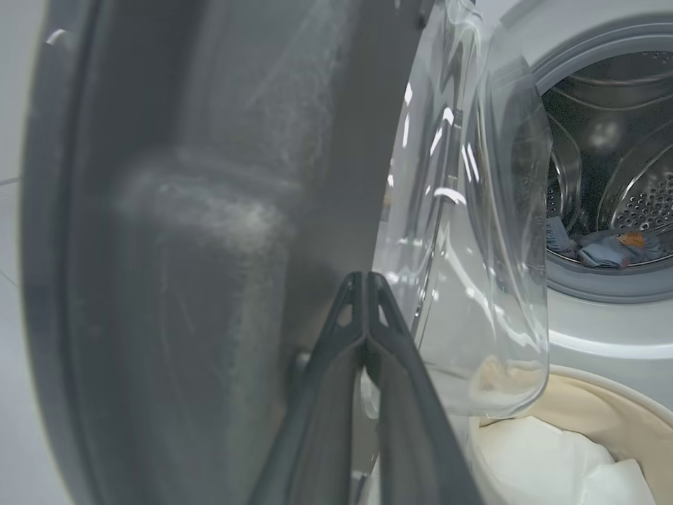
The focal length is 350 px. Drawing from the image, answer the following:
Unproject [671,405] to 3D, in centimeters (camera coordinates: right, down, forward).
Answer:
(47.5, 22.0, 42.9)

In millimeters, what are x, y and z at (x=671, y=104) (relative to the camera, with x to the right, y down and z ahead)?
(602, -268, 535)

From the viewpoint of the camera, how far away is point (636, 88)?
554mm

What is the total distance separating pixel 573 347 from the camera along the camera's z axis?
0.483m

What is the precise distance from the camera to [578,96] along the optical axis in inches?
24.06

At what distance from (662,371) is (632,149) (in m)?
0.429

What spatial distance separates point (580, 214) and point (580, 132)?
0.180 metres

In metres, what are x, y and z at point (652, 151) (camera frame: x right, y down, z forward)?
(0.605, -0.195, 0.582)

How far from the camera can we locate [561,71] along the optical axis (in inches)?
14.05

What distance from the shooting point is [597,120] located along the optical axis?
61.1 cm

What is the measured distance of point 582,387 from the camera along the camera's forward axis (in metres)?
0.474

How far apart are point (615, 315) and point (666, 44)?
344 mm

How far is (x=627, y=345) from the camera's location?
44.9 centimetres

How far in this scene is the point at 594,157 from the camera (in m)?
0.642

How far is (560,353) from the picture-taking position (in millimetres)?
494

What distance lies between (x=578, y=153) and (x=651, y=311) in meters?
0.378

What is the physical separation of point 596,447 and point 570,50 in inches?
21.94

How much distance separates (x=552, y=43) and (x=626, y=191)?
1.526 ft
